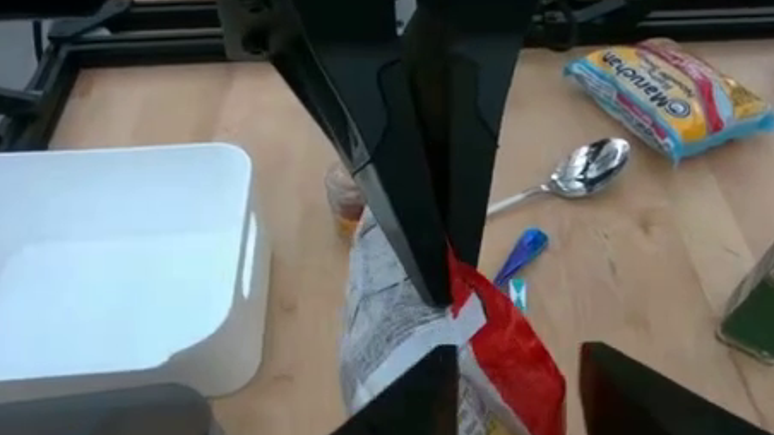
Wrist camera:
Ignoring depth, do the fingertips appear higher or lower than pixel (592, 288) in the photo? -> Lower.
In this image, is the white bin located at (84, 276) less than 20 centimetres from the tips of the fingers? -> No.
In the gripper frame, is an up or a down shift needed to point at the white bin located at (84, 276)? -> Down.
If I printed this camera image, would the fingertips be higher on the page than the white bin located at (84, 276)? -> No.
